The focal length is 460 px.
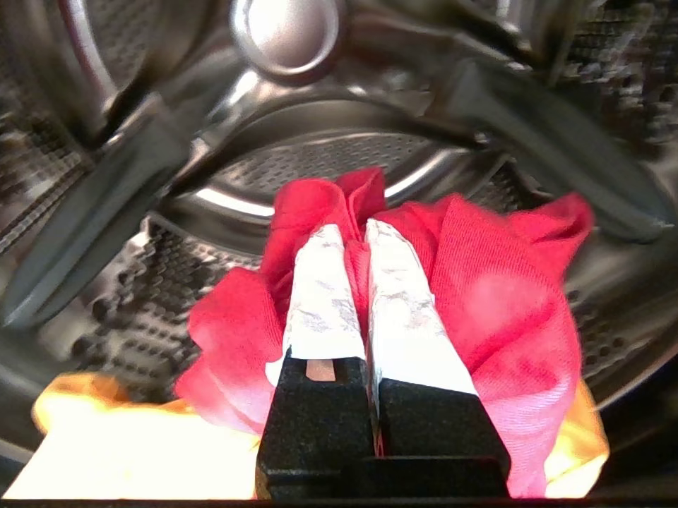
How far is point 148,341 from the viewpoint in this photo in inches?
17.07

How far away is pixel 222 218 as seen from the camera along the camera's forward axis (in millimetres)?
593

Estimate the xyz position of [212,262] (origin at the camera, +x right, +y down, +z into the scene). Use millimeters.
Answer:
(-158, 10, 558)

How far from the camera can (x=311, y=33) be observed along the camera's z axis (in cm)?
49.6

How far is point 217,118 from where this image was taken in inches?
22.30

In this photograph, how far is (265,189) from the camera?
0.602 metres

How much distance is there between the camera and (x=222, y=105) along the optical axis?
55.9 cm

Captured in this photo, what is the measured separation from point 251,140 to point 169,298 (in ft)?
0.750

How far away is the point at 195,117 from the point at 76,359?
321mm

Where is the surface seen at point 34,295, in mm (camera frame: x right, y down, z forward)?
(-266, 36, 381)

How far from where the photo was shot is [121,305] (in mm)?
451

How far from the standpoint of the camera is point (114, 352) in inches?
16.25

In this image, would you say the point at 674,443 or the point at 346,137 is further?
the point at 346,137

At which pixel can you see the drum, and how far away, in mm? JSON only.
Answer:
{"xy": [315, 161], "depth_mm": 598}

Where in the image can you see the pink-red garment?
(498, 296)

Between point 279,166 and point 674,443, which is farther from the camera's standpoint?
point 279,166

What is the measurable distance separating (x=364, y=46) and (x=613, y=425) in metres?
0.448

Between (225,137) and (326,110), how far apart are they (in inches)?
5.29
